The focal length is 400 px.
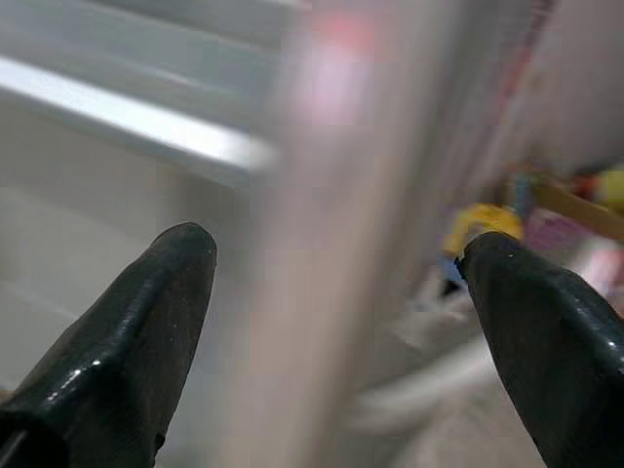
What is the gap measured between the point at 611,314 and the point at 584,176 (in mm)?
1084

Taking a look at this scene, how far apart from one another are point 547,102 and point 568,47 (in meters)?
0.111

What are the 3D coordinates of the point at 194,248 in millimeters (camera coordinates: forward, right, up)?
(79, -24, -4)

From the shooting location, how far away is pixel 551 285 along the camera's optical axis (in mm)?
68

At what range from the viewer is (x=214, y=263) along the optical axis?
94 millimetres

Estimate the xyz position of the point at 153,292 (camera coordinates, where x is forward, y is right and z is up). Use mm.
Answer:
(67, -27, -11)

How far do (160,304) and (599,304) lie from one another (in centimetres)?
7.5

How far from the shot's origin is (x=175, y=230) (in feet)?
0.277

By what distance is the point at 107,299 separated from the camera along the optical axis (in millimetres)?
63

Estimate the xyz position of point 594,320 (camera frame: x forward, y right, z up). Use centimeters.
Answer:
(6.1, 4.4, -1.4)

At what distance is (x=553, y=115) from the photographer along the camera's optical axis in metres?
0.851

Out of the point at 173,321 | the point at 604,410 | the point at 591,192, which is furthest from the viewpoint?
the point at 591,192

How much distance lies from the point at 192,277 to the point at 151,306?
0.016m

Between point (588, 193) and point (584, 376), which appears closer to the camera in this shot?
point (584, 376)

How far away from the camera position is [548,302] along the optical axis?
6.7 centimetres

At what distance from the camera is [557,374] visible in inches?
2.58

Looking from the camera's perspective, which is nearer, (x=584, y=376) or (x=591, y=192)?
(x=584, y=376)

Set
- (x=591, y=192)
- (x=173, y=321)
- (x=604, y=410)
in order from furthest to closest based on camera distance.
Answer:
1. (x=591, y=192)
2. (x=173, y=321)
3. (x=604, y=410)

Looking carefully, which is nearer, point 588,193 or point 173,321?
point 173,321

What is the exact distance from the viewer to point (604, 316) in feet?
0.203

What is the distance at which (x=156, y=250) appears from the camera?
7.5cm
